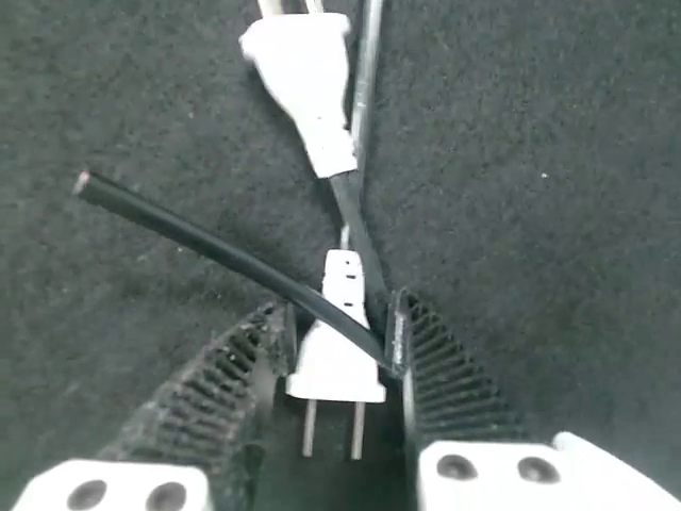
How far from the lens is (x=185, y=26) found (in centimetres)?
13.3

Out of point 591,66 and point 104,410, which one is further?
point 591,66

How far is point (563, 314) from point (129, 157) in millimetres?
133

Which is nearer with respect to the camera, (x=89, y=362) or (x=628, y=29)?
(x=89, y=362)

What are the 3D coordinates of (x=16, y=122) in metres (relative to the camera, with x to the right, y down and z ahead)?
(-0.083, -0.033, 0.126)

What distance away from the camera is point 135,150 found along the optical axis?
0.13 metres

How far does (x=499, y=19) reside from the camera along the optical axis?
145 millimetres

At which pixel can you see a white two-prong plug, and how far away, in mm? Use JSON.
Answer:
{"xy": [335, 363], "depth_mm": 120}

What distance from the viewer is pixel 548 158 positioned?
14.6 centimetres

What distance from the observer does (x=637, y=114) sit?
15.1cm

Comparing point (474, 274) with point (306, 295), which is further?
point (474, 274)

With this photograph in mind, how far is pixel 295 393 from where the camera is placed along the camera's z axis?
12.0 centimetres

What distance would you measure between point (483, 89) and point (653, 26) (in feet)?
0.20

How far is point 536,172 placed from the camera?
0.479ft

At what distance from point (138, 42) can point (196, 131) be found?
2.8 cm

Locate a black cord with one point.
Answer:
(214, 250)

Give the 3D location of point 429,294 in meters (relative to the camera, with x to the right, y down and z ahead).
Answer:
(0.028, 0.014, 0.141)

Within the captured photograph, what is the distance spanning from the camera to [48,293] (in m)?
0.13
